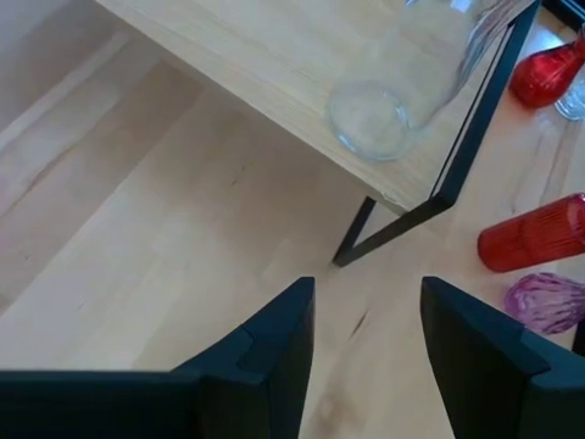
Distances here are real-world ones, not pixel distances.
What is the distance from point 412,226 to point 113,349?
23.6 cm

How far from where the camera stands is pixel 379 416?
335mm

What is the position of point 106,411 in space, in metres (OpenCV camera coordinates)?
(-0.017, 0.017, 0.037)

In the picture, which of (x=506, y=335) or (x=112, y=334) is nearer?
(x=506, y=335)

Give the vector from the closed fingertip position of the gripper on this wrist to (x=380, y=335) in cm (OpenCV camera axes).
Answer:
(6.1, 8.7, 24.7)

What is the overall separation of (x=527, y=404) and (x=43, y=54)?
0.43 m

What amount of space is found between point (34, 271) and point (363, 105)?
26.6 centimetres

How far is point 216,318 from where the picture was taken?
0.33 m

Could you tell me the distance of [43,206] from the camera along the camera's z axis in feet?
1.06

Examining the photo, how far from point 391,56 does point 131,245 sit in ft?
0.80

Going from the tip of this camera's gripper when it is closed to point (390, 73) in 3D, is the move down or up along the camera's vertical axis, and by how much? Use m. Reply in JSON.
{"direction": "up", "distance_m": 0.116}

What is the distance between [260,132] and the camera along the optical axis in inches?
15.14

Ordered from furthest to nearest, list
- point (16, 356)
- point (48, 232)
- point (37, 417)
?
point (48, 232) > point (16, 356) > point (37, 417)

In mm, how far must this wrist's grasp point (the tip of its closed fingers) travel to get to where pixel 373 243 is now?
176

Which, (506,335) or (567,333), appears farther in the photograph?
(567,333)

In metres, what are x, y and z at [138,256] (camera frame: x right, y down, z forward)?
(-0.122, 0.030, 0.328)

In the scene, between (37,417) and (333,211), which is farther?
(333,211)

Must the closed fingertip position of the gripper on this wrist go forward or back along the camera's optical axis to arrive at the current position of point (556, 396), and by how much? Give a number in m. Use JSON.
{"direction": "back", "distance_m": 0.059}

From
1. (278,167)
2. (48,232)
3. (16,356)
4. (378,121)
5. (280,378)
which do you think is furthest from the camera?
(278,167)

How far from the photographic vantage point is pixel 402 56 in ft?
0.86

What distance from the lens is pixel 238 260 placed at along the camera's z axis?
0.34 m

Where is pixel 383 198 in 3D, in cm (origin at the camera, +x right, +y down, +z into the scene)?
(5.4, -1.3, 23.1)

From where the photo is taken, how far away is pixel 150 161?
35.2 cm

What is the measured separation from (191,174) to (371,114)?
18.2 cm

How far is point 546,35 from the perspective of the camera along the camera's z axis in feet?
1.76

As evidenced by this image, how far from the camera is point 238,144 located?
0.38 metres

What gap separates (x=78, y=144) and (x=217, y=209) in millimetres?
123
